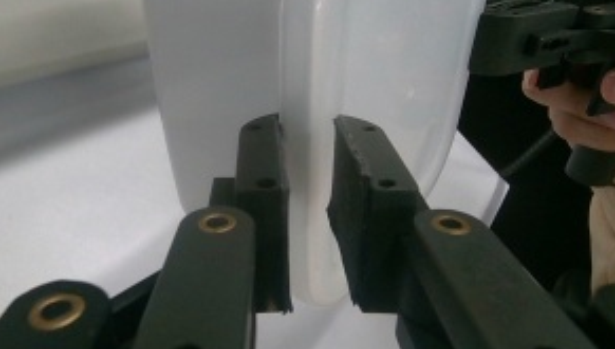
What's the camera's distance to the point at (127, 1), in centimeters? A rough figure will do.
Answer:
Roughly 32 centimeters
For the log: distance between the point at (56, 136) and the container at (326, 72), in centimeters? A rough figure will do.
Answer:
Roughly 20 centimeters
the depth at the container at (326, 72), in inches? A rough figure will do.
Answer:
Roughly 4 inches
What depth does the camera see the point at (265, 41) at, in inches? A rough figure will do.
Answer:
Roughly 5 inches
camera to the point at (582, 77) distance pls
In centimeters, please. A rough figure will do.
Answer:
Roughly 23 centimeters
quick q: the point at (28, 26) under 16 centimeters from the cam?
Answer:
No
